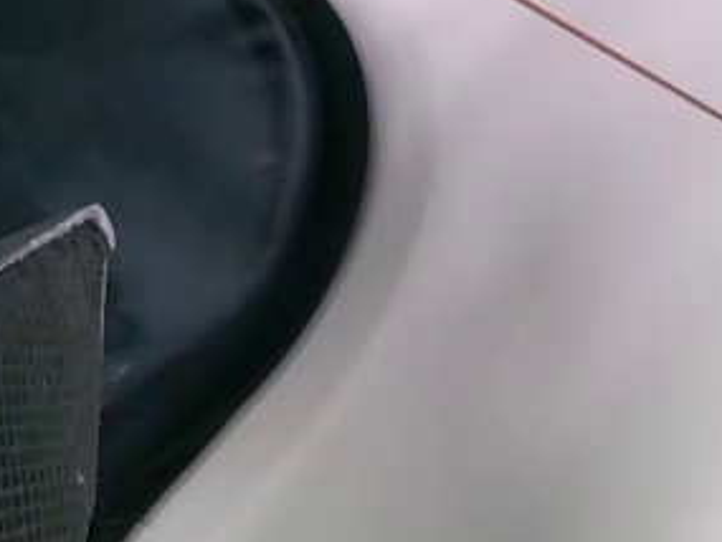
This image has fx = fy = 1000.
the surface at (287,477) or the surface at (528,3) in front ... The surface at (287,477).
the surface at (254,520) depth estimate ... 0.249 m.
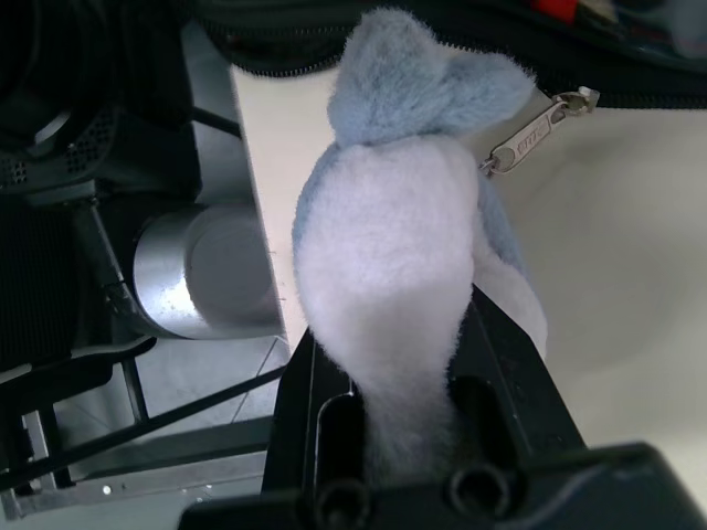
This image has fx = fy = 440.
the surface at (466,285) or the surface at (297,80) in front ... The surface at (466,285).
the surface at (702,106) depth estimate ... 0.133 m.
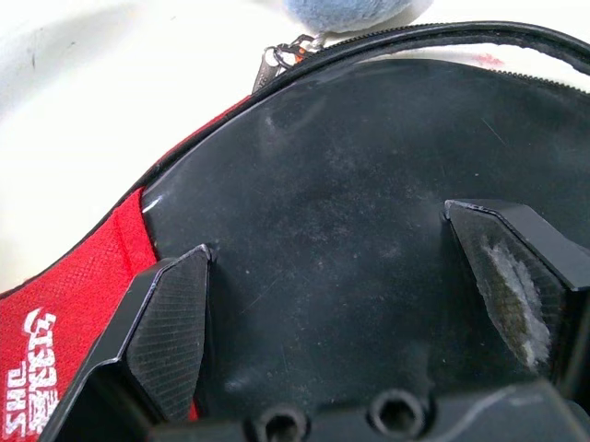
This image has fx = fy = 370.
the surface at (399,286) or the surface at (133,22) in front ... The surface at (399,286).
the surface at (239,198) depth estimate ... 0.111 m.
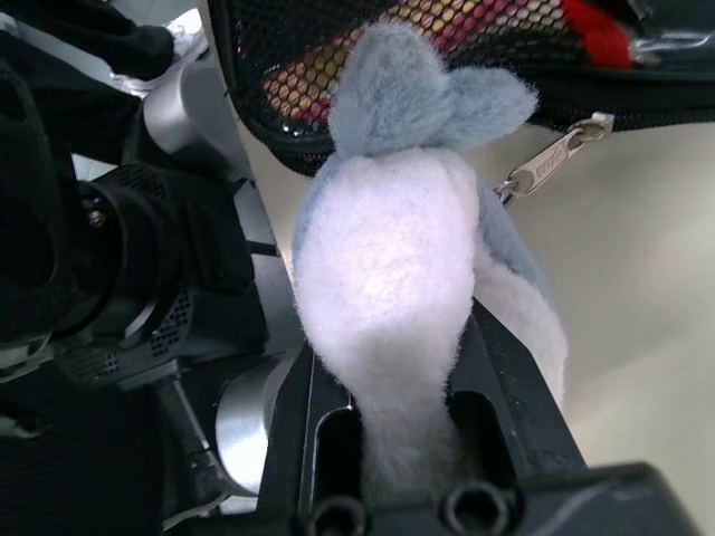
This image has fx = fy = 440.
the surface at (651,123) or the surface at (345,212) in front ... The surface at (345,212).
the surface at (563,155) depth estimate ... 0.139 m.
